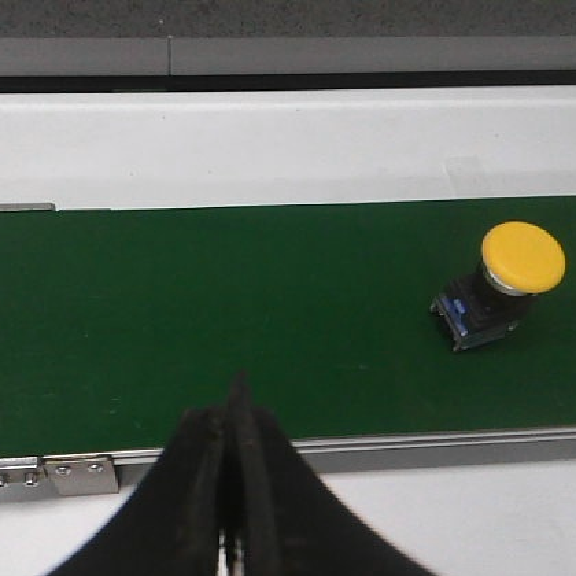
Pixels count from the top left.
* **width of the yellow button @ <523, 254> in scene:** 1.5 inches
